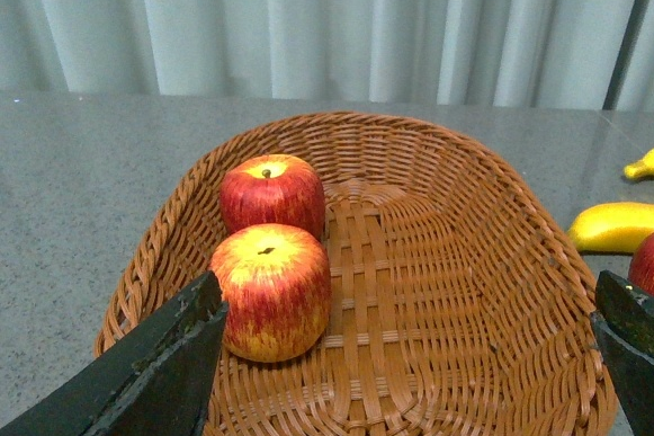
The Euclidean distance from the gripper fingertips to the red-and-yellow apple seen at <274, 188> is 20 cm.
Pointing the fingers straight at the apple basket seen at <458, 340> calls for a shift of 5 cm to the right and 14 cm down.
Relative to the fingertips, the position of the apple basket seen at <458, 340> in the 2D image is lower.
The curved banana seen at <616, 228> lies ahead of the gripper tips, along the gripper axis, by 20 cm.
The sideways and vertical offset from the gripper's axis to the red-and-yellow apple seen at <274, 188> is 6 cm to the left and 8 cm down.
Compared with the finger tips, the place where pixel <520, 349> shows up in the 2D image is lower.
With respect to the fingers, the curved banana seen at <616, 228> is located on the right.
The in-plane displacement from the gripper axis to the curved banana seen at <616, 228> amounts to 19 cm to the right and 13 cm down.
